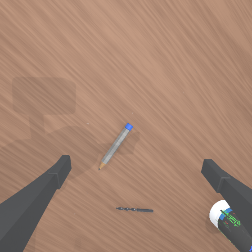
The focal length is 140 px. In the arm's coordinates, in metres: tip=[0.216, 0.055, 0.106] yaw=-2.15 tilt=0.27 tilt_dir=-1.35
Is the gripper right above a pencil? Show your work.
Pencil: at (115, 145)
Spot straight below the gripper: (117, 134)
Offset right in the image: about -0.005 m
Offset up in the image: about -0.015 m
Image right, in the arm's axes = (cos(yaw), sin(yaw)) = (cos(-2.15), sin(-2.15)) = (-0.547, -0.837)
Image up, in the arm's axes = (-sin(yaw), cos(yaw)) = (0.837, -0.547)
Move = offset right * image right + offset up * image up = -0.005 * (-0.547, -0.837) + (-0.015) * (0.837, -0.547) = (-0.010, 0.012) m
Target = tip + move = (0.216, 0.055) + (-0.010, 0.012) = (0.206, 0.067) m
Distance to move = sqrt((-0.010)^2 + 0.012^2) = 0.016 m
Lined up (within 0.02 m)? 0.016 < 0.02, so yes
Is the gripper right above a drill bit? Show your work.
Drill bit: at (136, 209)
Spot straight below the gripper: (117, 134)
Offset right in the image: about 0.035 m
Offset up in the image: about -0.131 m
Image right, in the arm's axes = (cos(yaw), sin(yaw)) = (cos(-2.15), sin(-2.15)) = (-0.547, -0.837)
Image up, in the arm's axes = (-sin(yaw), cos(yaw)) = (0.837, -0.547)
Move = offset right * image right + offset up * image up = 0.035 * (-0.547, -0.837) + (-0.131) * (0.837, -0.547) = (-0.129, 0.042) m
Target = tip + move = (0.216, 0.055) + (-0.129, 0.042) = (0.087, 0.097) m
Distance to move = sqrt((-0.129)^2 + 0.042^2) = 0.136 m
Lined up (within 0.02 m)? 0.136 >= 0.02, so no
